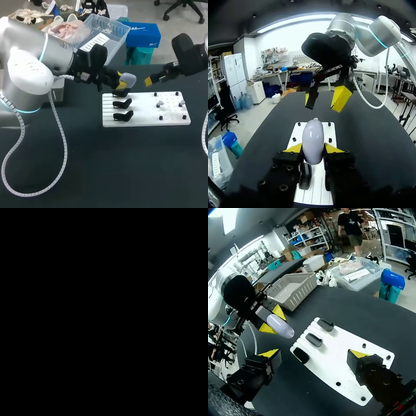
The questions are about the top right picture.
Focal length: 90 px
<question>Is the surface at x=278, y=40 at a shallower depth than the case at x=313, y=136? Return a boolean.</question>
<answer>False</answer>
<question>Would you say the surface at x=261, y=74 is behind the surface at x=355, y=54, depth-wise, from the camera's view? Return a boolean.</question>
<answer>True</answer>
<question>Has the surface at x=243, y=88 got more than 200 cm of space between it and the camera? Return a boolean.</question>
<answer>True</answer>
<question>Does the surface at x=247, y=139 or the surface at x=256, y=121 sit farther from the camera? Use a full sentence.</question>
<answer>Out of the surface at x=247, y=139 and the surface at x=256, y=121, the one further from the camera is the surface at x=256, y=121.</answer>
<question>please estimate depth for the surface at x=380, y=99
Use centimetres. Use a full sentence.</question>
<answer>The picture puts the surface at x=380, y=99 at a depth of 209 cm.</answer>
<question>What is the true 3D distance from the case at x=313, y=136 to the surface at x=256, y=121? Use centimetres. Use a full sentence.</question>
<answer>As the crow flies, the case at x=313, y=136 to the surface at x=256, y=121 is 205 cm.</answer>
